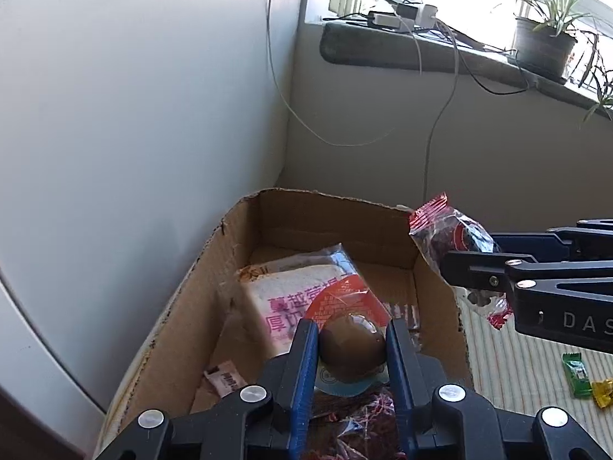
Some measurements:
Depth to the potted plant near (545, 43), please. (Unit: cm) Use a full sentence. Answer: Measured from the camera, the potted plant near (545, 43) is 53.3 cm away.
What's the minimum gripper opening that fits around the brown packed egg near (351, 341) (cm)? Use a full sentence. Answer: The width of the brown packed egg near (351, 341) is 2.2 cm.
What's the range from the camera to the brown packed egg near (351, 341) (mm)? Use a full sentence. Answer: The brown packed egg near (351, 341) has a depth from the camera of 113 mm.
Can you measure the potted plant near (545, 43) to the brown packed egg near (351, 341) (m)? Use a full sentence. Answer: In the real scene, the potted plant near (545, 43) and the brown packed egg near (351, 341) are separated by 0.725 m, point to point.
